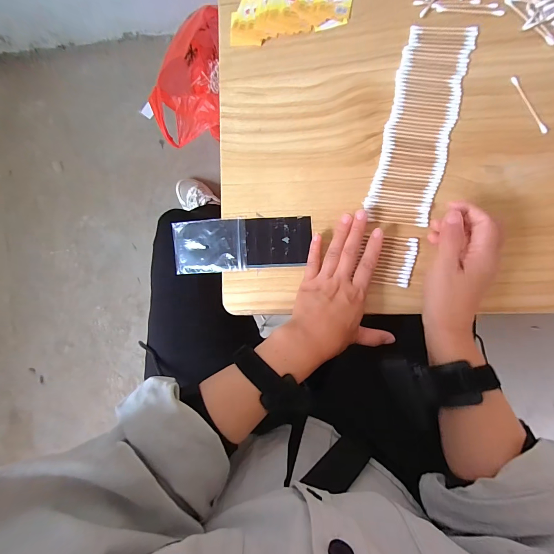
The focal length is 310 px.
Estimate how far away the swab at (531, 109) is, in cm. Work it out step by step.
Endpoints: (512, 76), (546, 133)
Actual span ≈ 7.3 cm
Apparent span = √((546 - 512)² + (133 - 76)²) = 66 px
Distance from the camera = focal length × actual span / apparent span = 310 × 7.3 / 66 = 34.3 cm
